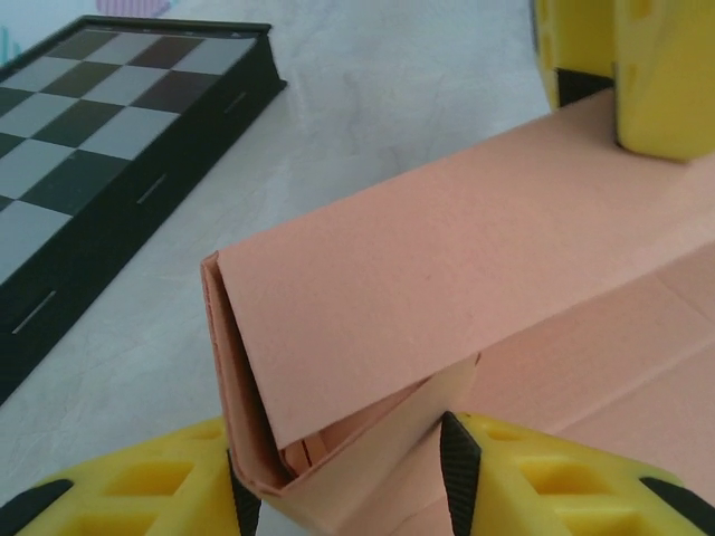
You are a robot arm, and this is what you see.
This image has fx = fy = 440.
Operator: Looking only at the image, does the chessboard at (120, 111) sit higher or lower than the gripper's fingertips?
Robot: higher
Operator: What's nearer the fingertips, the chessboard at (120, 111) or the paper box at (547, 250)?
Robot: the paper box
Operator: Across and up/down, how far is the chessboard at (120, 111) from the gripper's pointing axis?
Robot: left 13.1 cm / up 4.5 cm
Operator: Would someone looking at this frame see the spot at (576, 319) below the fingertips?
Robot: no
